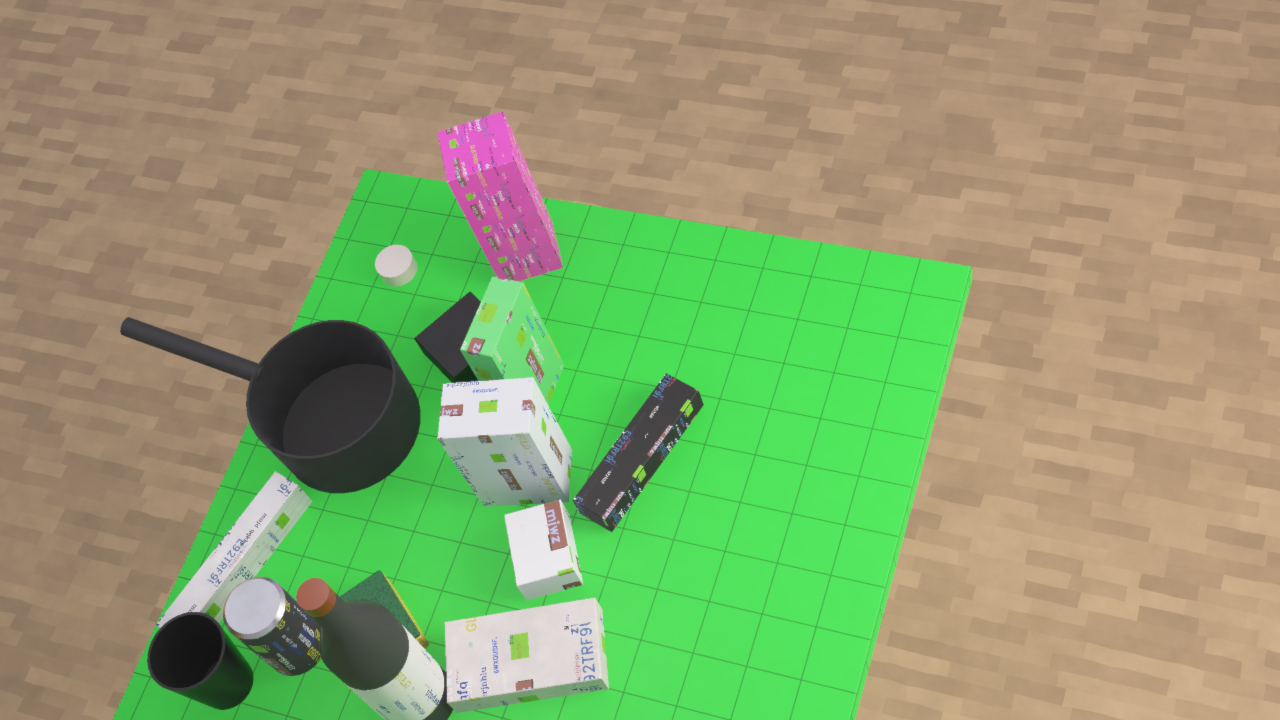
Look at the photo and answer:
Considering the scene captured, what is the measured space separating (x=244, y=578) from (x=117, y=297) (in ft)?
5.180

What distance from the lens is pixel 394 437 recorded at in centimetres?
181.7

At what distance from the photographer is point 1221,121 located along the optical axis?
2927 millimetres

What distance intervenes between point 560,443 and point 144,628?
54.62 inches

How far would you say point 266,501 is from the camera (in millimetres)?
1814

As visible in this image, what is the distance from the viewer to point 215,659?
69.84 inches

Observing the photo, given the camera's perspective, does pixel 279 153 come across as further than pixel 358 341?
Yes

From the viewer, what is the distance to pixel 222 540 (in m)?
1.802

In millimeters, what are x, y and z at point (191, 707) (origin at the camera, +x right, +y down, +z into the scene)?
(-472, 366, 1763)

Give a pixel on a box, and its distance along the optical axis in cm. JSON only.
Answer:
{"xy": [242, 549], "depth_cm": 179.1}

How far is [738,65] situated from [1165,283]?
0.910m

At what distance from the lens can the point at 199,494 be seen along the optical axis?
2.977 metres

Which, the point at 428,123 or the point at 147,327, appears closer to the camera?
the point at 147,327

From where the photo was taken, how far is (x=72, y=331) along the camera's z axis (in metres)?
3.214

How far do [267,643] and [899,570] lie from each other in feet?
4.105

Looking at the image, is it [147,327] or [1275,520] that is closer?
[147,327]

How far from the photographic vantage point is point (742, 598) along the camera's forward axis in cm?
169.8

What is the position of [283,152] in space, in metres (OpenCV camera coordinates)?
(-0.708, -0.412, 3.326)
